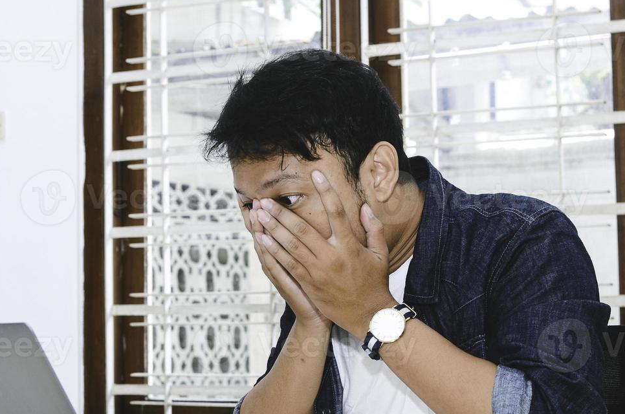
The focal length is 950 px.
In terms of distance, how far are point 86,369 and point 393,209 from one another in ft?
4.43

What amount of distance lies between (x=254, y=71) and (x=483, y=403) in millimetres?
552

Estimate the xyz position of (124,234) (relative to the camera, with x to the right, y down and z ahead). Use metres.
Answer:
(-0.48, 0.07, 2.40)

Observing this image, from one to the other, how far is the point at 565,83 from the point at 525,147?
0.55 feet

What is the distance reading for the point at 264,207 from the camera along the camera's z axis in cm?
126

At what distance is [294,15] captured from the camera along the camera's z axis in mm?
2364

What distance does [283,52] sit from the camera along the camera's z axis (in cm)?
233

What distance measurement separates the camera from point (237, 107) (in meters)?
1.26

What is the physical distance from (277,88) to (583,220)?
1.08 m

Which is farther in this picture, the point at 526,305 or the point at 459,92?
the point at 459,92

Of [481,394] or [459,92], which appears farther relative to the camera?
[459,92]

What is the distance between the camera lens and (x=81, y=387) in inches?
94.6

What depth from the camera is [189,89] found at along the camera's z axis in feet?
8.07

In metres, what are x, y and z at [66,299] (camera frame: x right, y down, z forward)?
(-0.63, 0.24, 2.42)

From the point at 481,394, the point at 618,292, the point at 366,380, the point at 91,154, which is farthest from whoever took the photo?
the point at 91,154

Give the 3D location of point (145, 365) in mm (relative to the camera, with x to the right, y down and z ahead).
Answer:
(-432, 412, 2447)

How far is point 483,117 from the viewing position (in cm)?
221

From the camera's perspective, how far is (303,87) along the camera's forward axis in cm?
127

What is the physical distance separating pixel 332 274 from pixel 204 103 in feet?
4.33

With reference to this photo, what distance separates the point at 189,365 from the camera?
238cm

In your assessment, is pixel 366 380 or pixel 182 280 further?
pixel 182 280

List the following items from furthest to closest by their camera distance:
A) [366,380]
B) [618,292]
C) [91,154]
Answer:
1. [91,154]
2. [618,292]
3. [366,380]

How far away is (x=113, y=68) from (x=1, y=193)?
0.44m
